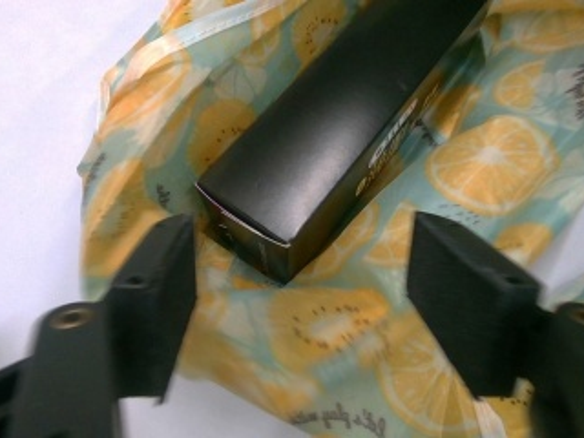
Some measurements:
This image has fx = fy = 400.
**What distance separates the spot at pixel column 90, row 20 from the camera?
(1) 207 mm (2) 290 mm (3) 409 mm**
2

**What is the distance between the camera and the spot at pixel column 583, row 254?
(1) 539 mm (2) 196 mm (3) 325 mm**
2

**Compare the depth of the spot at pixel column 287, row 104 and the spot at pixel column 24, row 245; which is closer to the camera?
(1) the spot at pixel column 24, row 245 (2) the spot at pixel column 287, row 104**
2

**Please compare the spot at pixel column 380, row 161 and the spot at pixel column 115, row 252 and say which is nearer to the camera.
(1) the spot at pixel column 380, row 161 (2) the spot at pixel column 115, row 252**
2

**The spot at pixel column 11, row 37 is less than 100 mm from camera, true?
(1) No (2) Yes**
1

